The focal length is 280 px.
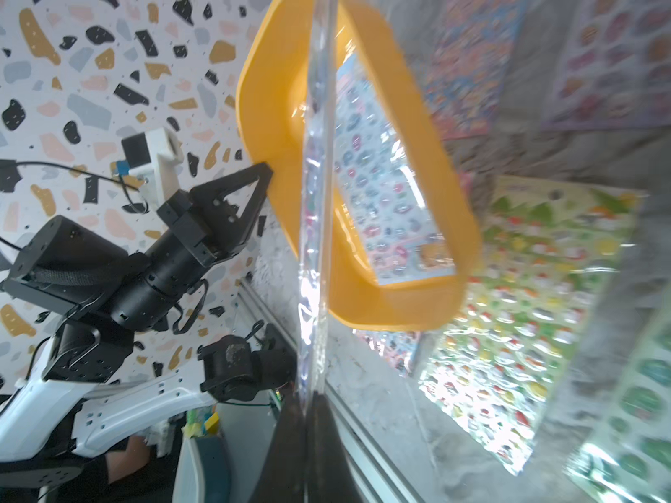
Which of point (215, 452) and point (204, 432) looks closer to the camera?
point (215, 452)

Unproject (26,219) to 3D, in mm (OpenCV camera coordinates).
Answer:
(-606, -59, 489)

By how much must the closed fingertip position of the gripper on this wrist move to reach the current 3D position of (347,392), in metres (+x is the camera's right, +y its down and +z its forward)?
(0.023, 0.137, 0.311)

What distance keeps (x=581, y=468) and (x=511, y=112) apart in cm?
27.3

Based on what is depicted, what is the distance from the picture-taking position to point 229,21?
59.0 cm

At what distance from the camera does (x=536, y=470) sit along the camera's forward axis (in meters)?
0.24

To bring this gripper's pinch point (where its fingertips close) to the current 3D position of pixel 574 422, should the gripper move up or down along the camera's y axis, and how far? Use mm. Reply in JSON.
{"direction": "down", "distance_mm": 67}

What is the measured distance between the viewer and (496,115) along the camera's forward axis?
0.29m

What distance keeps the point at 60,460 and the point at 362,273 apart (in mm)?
471

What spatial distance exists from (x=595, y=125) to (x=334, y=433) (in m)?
0.29

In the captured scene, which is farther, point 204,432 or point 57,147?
point 204,432

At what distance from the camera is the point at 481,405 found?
10.77 inches

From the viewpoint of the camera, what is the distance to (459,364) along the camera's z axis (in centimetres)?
29.3

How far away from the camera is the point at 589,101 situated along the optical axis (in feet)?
0.79

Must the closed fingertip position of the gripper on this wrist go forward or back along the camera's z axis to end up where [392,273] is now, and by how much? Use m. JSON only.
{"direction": "forward", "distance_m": 0.179}

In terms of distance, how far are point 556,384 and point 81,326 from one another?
1.357 ft

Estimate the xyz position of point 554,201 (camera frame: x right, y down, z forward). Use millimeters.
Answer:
(176, -38, 251)

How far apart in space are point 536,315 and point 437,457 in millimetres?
166

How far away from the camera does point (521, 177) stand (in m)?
0.27

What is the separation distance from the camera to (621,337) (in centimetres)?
21.4

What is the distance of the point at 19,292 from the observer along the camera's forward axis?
0.658ft

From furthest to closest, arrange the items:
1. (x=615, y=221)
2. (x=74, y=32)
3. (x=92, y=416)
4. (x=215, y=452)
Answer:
1. (x=215, y=452)
2. (x=74, y=32)
3. (x=92, y=416)
4. (x=615, y=221)

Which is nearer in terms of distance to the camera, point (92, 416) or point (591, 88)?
point (591, 88)

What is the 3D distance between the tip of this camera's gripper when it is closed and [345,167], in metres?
0.21

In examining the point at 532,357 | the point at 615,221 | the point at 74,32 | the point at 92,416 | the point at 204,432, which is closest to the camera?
the point at 615,221

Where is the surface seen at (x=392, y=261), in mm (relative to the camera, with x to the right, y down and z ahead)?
(51, 8, 269)

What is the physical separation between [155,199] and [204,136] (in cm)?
44.4
